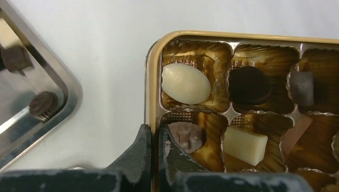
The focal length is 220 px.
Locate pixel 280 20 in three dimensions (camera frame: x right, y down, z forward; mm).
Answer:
(169, -116, 343)

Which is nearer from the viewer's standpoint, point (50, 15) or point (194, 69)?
point (194, 69)

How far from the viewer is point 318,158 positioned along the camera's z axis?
189 millimetres

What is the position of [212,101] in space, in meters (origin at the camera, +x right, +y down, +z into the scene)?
(0.033, 0.005, 0.173)

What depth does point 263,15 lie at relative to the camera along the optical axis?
0.34 metres

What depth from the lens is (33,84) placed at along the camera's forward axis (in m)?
0.26

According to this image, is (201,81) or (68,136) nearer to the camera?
(201,81)

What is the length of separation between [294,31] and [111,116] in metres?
0.30

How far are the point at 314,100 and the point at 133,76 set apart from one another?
197mm

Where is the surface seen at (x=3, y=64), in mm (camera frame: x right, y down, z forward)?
(-208, -39, 262)

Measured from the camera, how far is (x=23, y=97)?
0.835 ft

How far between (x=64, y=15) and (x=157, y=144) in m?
0.27

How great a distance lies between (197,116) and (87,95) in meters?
0.16

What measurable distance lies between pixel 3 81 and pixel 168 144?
257mm

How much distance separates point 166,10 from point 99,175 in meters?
0.32

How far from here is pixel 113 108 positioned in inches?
10.55

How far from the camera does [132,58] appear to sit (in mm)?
290

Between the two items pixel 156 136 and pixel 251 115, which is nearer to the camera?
pixel 156 136

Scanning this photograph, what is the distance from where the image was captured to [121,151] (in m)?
0.26

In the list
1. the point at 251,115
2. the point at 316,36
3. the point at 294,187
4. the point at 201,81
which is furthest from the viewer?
the point at 316,36

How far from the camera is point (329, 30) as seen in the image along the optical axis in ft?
1.15

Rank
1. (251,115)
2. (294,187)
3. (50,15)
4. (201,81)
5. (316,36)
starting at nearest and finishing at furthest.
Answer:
(294,187)
(201,81)
(251,115)
(50,15)
(316,36)

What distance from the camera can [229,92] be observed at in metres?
0.17
